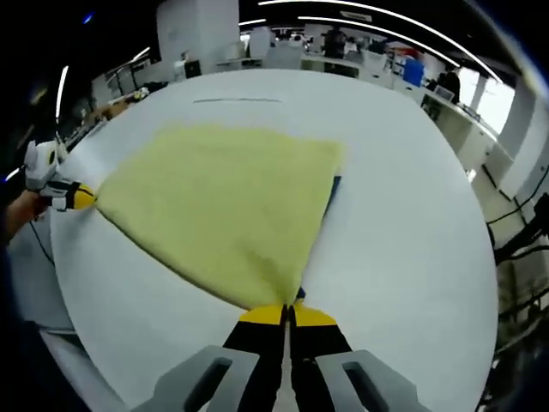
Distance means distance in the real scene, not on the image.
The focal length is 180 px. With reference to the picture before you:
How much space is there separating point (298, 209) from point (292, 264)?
0.180 feet

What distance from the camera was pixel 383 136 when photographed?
0.27m

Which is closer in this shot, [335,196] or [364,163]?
[335,196]

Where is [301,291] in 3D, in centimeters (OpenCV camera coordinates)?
(1.2, 4.9, 12.0)

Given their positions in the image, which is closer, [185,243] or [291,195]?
[185,243]

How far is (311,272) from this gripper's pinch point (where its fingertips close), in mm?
20

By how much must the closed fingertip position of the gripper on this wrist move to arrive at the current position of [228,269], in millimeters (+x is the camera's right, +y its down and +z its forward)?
(-53, -19, 0)

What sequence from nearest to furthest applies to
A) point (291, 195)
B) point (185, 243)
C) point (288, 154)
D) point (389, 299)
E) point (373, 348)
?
1. point (373, 348)
2. point (389, 299)
3. point (185, 243)
4. point (291, 195)
5. point (288, 154)

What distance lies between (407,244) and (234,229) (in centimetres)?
16.1

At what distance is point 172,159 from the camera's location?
8.78 inches

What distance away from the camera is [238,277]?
12.5 centimetres

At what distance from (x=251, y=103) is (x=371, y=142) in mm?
280

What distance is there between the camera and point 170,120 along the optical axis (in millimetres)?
343

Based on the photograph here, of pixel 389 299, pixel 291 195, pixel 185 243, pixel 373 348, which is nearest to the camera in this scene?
pixel 373 348

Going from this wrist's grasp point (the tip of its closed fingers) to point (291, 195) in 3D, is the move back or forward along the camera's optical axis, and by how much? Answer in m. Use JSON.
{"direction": "forward", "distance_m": 0.046}

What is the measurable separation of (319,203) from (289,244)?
0.05 meters

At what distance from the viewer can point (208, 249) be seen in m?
0.14

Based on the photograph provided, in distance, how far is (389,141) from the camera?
0.854 ft

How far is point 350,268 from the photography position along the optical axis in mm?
137

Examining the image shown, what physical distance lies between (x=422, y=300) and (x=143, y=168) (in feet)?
1.27

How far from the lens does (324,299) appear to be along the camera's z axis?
0.12 meters

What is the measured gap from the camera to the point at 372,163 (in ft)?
0.71

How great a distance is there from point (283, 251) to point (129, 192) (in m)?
0.22

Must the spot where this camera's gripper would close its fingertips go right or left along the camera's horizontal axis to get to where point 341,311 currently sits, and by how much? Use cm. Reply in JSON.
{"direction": "right", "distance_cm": 3.1}

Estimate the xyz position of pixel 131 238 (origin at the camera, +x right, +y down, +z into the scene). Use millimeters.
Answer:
(-168, 19, 148)

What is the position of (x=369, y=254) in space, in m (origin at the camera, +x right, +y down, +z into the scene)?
(0.073, 0.029, 0.143)

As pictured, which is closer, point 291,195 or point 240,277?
point 240,277
